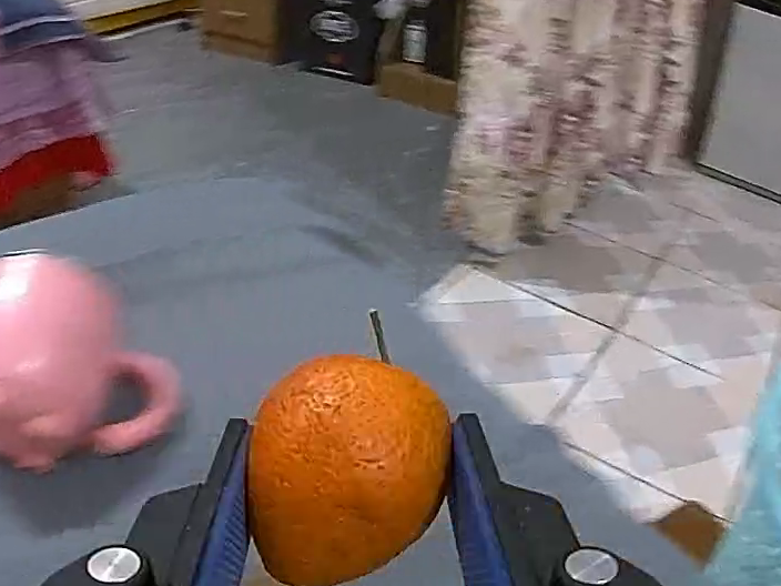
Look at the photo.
Query: Grasp planning: width of the small orange at (x=346, y=473)?
[A] 3.2 cm
[B] 6.3 cm
Result: A
Query: Depth-wise, the pink mug at (x=31, y=347) or the small orange at (x=346, y=473): which comes first?
[A] the pink mug
[B] the small orange
Result: B
